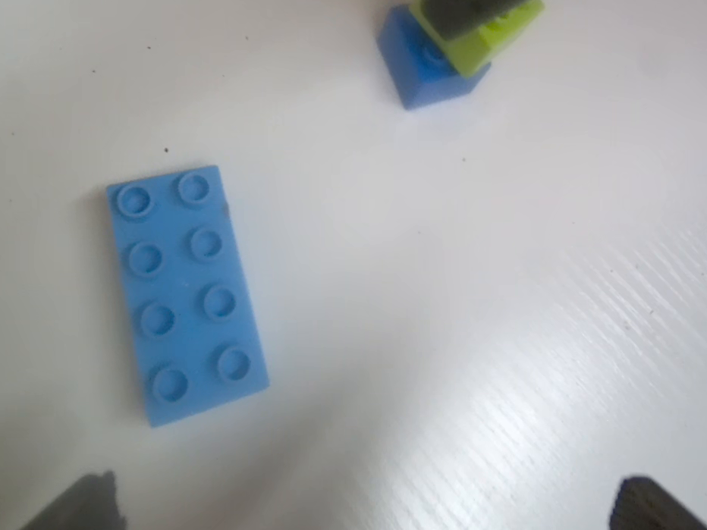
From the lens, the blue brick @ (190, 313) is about 138 millimetres away.
